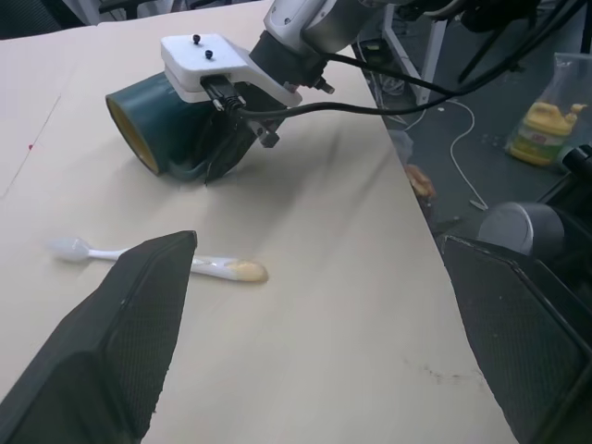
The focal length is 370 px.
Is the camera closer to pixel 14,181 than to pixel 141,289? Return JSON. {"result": false}
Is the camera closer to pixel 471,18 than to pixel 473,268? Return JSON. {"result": false}
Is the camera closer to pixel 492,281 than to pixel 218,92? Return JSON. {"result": true}
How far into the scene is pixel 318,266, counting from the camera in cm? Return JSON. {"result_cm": 28}
